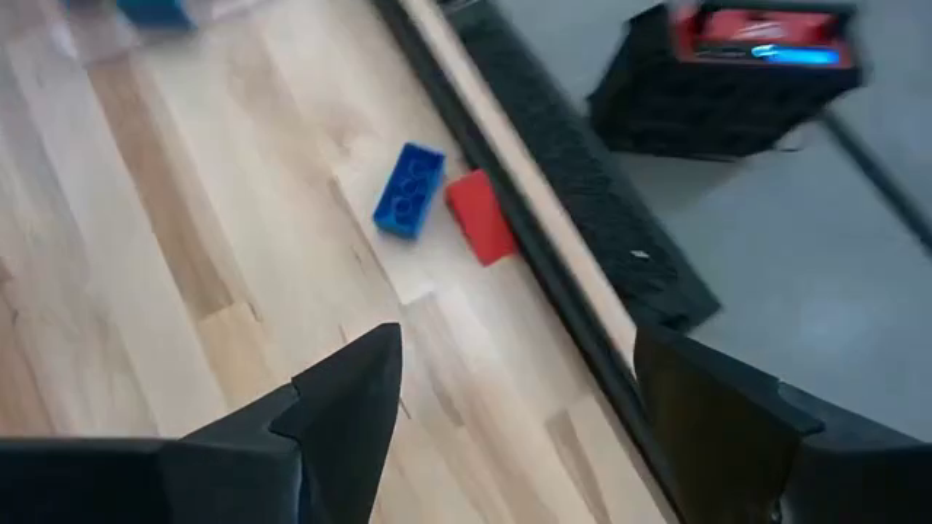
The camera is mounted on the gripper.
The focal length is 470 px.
Prompt: Estimate the width of the red block at (471,201): is it above 0.07 m? True or false?
Response: False.

Prompt: In the robot's view, is the blue block at (415,176) narrower than 0.016 m? True or false?
Response: False.

Prompt: What displacement of the blue block at (415,176), in camera-frame left/right, up/down and forward/back, would make it coincide with the red block at (471,201)? (in m) Round it. Count left and up and forward as positive.
Response: (-0.04, -0.02, 0.00)

